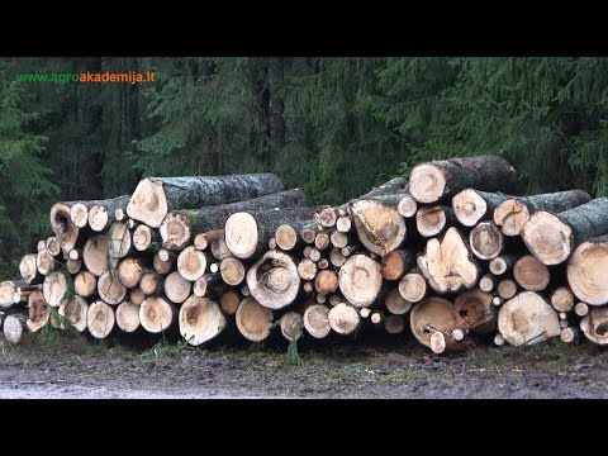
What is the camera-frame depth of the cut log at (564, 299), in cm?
927.3
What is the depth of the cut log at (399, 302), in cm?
1009.4
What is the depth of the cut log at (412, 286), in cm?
977.3
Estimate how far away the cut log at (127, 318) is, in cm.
1101.6
